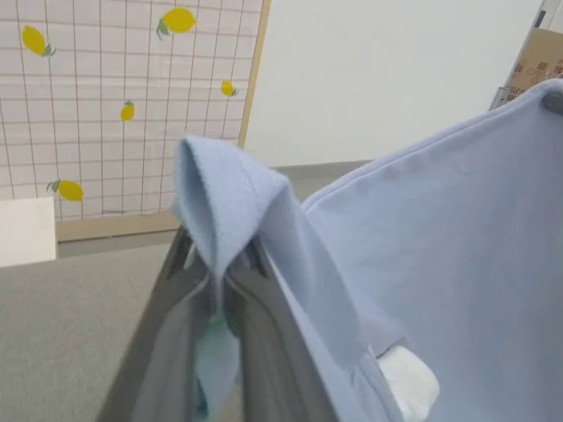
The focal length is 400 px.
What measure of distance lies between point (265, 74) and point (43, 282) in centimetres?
90.6

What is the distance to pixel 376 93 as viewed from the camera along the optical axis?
54.90 inches

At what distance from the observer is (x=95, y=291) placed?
0.412 m

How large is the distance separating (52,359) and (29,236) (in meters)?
0.524

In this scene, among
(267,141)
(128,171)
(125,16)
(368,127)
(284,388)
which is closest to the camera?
(284,388)

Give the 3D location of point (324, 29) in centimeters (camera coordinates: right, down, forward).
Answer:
(12.0, -51.7, 115.8)

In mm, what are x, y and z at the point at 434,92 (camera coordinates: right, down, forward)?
(531, -424, 1521)

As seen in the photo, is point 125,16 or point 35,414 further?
point 125,16

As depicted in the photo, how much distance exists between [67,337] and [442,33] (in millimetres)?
1432

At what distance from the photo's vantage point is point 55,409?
300 millimetres

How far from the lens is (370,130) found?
1.483 meters

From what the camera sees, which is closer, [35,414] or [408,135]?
[35,414]

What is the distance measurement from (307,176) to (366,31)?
498 mm

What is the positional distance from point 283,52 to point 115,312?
945 millimetres

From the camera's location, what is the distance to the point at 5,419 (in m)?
0.282

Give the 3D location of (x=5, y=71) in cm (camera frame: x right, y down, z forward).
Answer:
(-52.2, -26.9, 66.6)

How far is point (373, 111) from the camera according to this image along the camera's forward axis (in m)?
1.437

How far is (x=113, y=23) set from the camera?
718mm

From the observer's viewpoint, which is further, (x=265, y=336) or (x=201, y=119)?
(x=201, y=119)

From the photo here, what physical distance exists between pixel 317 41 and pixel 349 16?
0.113 metres

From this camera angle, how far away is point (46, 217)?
2.641 ft

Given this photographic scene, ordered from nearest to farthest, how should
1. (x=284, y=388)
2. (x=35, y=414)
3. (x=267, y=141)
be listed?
1. (x=284, y=388)
2. (x=35, y=414)
3. (x=267, y=141)

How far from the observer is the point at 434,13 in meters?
1.316
